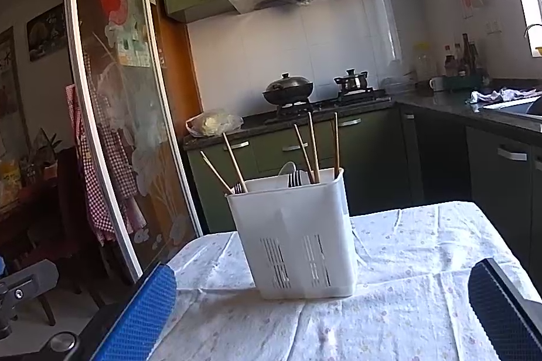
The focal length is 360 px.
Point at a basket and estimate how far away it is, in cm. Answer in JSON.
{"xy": [296, 235], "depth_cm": 42.8}
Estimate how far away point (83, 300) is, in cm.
188.5
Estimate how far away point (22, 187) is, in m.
1.824
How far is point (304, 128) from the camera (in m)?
2.021
